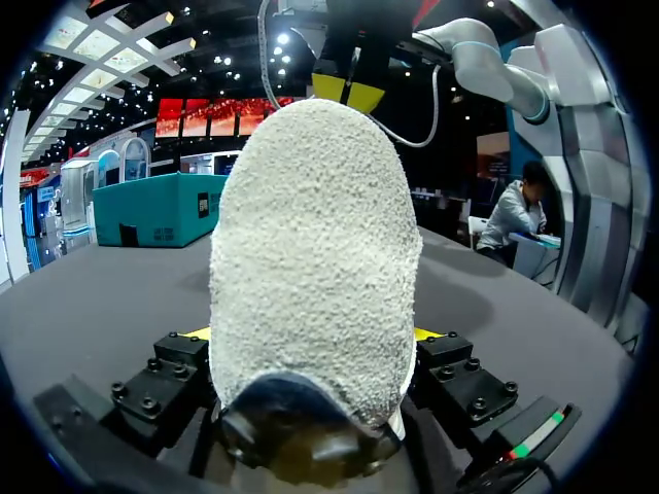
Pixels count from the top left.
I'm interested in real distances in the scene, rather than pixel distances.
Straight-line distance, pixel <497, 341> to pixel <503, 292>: 12.5 cm.
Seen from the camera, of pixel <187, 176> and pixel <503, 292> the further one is pixel <187, 176>.
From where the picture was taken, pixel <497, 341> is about 12.9 cm away.
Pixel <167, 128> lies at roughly 402.1 cm from the camera.
